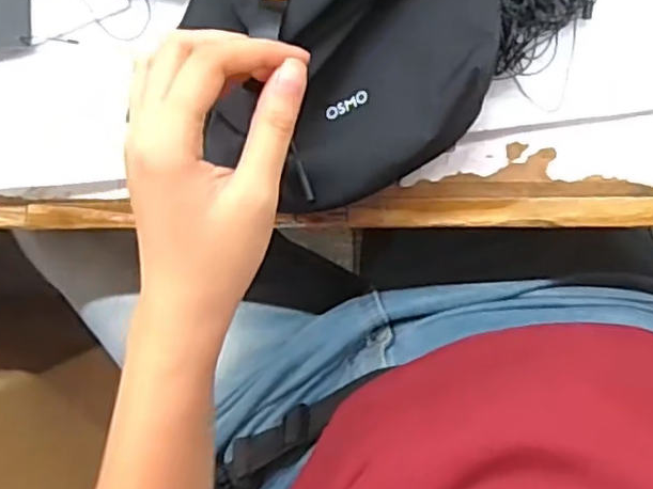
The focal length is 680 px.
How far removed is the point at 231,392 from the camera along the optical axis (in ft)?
1.505

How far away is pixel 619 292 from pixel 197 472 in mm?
274

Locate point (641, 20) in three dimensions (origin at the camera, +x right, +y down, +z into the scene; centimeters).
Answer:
(17.5, -12.4, 35.7)

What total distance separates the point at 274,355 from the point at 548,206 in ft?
0.659

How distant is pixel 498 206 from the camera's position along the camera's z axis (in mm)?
382

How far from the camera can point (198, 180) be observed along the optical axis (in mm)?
273

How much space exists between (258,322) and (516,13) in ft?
0.885

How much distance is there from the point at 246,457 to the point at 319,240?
0.769m

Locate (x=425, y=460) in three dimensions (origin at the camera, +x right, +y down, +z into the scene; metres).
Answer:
(0.045, 0.095, 0.311)

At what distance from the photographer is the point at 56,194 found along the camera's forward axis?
0.438 metres

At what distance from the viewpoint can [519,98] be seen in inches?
14.55

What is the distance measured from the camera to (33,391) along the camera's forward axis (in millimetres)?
676

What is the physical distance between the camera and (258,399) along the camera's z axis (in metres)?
0.454

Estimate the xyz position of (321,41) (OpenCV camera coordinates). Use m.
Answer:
(-0.003, -0.108, 0.348)

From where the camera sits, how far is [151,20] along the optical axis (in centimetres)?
40.7

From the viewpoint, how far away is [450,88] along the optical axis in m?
0.328

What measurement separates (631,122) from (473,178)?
0.093 metres

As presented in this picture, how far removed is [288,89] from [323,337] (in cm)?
21.1
